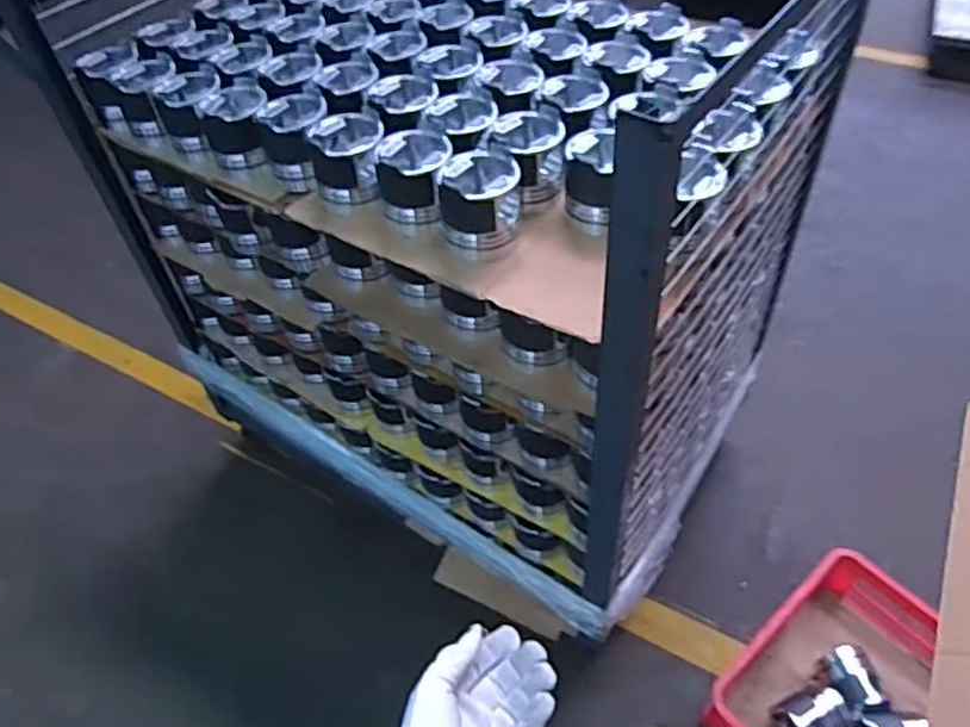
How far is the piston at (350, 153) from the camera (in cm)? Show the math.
Opposite edges: (349, 112), (349, 205)
Physical size ~ 12.5 cm
Size in pixels = 205 - 112 = 93 px
Focal length ~ 740 px
Distance from the camera = focal length * physical size / size in pixels = 740 * 12.5 / 93 = 99.5 cm
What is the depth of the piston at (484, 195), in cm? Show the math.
Opposite edges: (479, 150), (479, 252)
Physical size ~ 12.8 cm
Size in pixels = 252 - 150 = 102 px
Distance from the camera = focal length * physical size / size in pixels = 740 * 12.8 / 102 = 92.9 cm
